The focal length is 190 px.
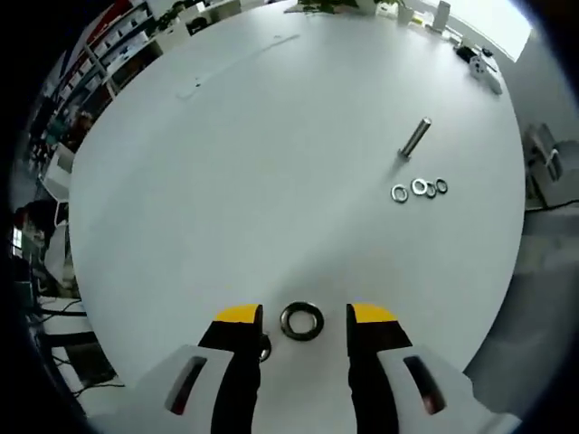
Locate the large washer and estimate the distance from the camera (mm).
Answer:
[302,320], 151 mm

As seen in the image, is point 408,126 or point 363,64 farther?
point 363,64

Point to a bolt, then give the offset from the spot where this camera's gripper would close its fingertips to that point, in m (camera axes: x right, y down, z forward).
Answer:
(413,138), offset (0.110, -0.129, 0.024)

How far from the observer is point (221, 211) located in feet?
0.59

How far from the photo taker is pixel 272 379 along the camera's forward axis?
0.447 ft

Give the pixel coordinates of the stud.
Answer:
[263, 345]

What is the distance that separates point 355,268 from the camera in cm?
16.0

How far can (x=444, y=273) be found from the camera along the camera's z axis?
15.0cm

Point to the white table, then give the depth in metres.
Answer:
(271, 145), 0.197 metres

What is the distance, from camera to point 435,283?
0.489ft

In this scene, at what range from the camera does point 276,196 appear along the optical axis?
0.594 ft

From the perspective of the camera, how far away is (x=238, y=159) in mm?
196

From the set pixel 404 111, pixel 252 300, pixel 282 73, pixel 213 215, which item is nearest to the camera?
pixel 252 300

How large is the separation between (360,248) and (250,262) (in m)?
0.10

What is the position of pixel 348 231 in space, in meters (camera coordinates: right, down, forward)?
(0.042, 0.009, 0.168)

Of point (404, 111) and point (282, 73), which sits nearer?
point (404, 111)

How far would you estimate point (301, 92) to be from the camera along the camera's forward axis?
8.63 inches

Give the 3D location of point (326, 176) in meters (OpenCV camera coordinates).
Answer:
(0.024, -0.043, 0.183)

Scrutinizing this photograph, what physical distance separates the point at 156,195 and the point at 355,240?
0.24 metres

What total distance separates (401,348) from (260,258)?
13.6 cm

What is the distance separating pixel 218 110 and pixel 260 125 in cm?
8.3
